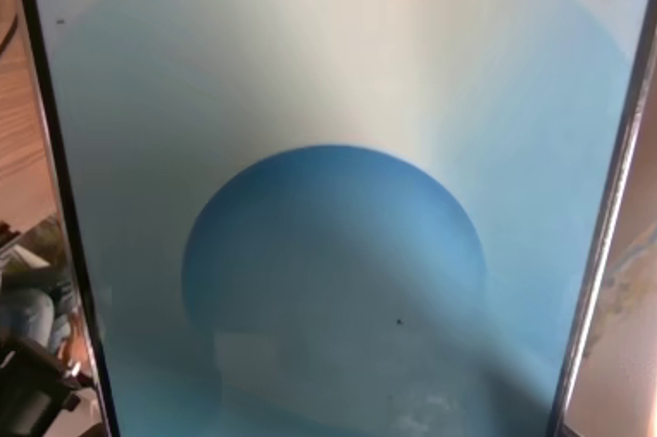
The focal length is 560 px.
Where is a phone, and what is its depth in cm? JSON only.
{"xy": [337, 107], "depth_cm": 6.7}
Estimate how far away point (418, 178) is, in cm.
7.1
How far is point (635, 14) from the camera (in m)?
0.062
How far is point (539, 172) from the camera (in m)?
0.070
